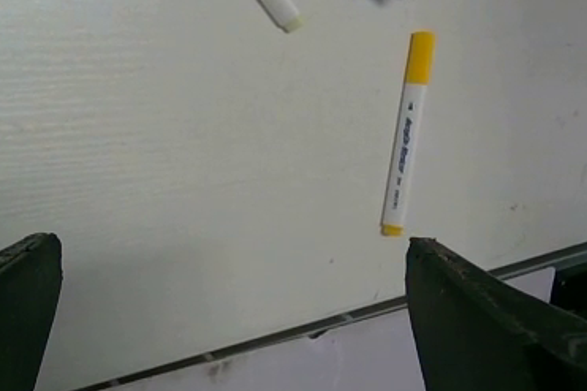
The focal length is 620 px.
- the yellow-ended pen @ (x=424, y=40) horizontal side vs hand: Right.
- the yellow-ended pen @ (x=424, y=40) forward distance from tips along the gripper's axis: 8.3 in.
